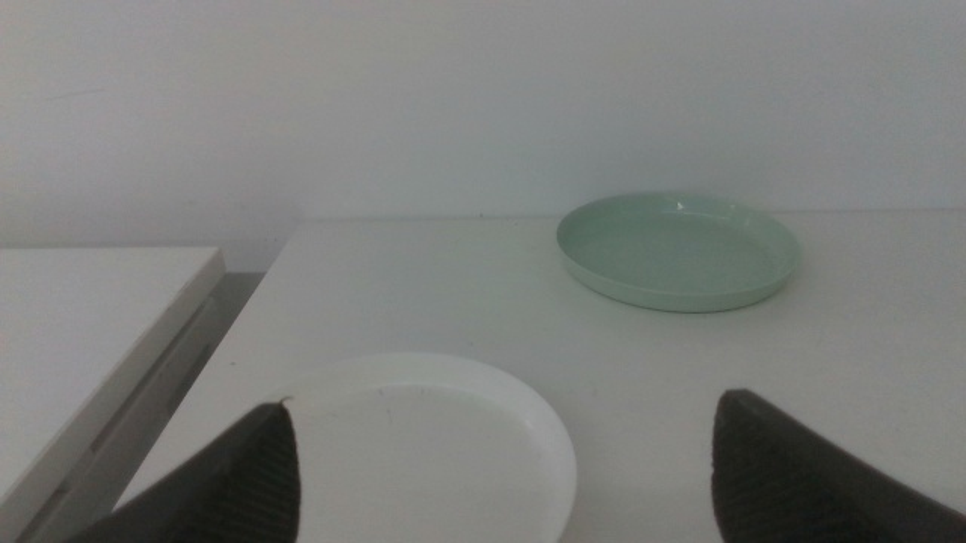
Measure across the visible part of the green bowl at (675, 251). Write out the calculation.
Real size ≈ 17.8 cm
Edge pixels: (563, 252), (799, 252)
Apparent size = 799 − 563 = 236 px
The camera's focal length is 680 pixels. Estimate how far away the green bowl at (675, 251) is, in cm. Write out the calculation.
Distance = focal length × real size / apparent size = 680 × 17.8 / 236 = 51.3 cm
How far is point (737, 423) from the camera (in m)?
0.11
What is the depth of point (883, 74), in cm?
56.6
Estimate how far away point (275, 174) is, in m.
0.63
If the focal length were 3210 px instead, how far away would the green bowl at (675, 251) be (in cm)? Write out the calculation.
Distance = focal length × real size / apparent size = 3210 × 17.8 / 236 = 242.1 cm
